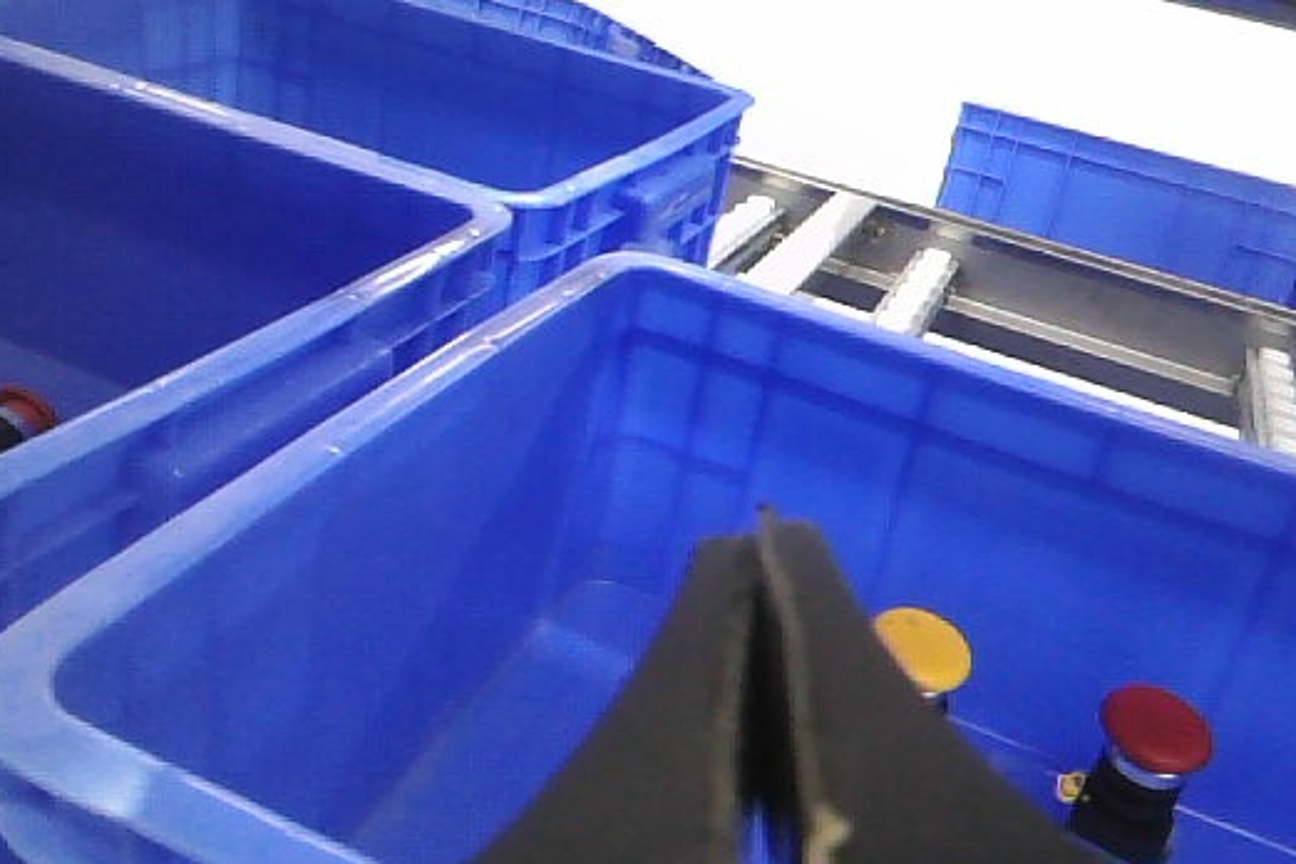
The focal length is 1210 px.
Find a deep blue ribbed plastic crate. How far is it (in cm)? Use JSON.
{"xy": [1230, 229], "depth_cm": 120.4}
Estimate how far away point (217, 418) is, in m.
0.35
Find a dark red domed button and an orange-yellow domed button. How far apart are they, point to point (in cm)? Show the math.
Dark red domed button: at (1158, 731), depth ≈ 40.9 cm
Orange-yellow domed button: at (922, 639), depth ≈ 42.8 cm
Difference in the image plane ≈ 8.0 cm
Depth difference = 42.8 − 40.9 = 1.9 cm
Total distance = √(difference in the image plane² + depth difference²) = √(8.0² + 1.9²) = 8.2 cm
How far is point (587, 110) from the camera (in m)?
0.80
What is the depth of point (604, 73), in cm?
78.7
